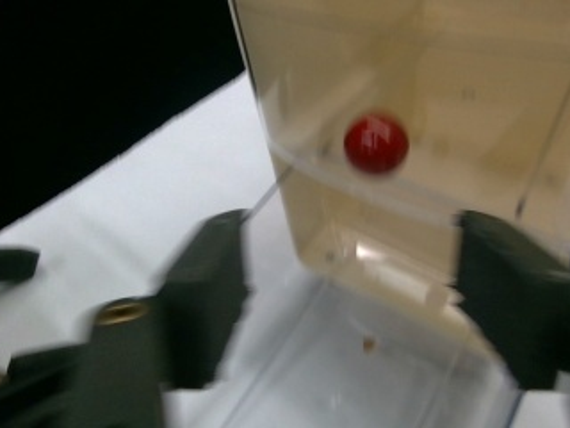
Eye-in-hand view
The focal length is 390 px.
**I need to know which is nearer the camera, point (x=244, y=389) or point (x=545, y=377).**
Point (x=545, y=377).

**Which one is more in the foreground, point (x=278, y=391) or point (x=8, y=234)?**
Point (x=278, y=391).

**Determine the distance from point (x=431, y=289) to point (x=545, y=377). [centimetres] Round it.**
14 centimetres.

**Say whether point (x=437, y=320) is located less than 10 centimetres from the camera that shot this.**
No.

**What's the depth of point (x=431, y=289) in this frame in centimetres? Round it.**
20 centimetres.

